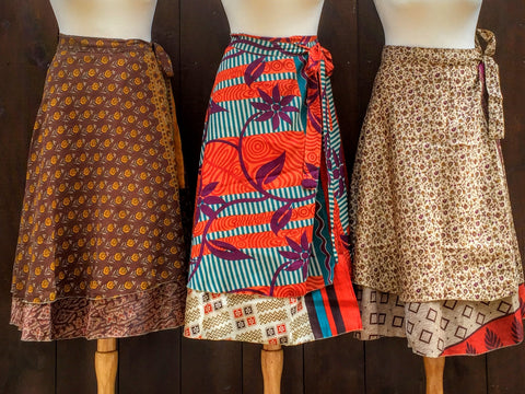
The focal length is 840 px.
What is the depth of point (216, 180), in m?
2.297
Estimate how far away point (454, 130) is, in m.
2.355
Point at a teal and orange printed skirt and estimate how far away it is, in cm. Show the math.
Location: (270, 201)
Endpoints: (268, 342), (275, 39)
Apparent size = √((275 - 268)² + (342 - 39)²) = 303 px
Actual size ≈ 82.1 cm
Depth = focal length × actual size / apparent size = 840 × 82.1 / 303 = 227.6 cm
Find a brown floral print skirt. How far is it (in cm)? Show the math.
Location: (101, 197)
Endpoints: (92, 337), (114, 39)
Apparent size = √((114 - 92)² + (337 - 39)²) = 299 px
Actual size ≈ 83.5 cm
Depth = focal length × actual size / apparent size = 840 × 83.5 / 299 = 234.6 cm
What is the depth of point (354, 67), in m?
2.789
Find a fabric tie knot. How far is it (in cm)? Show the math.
Location: (491, 83)
Endpoints: (483, 30), (499, 138)
Apparent size = √((499 - 483)² + (138 - 30)²) = 109 px
Actual size ≈ 31.1 cm
Depth = focal length × actual size / apparent size = 840 × 31.1 / 109 = 239.7 cm
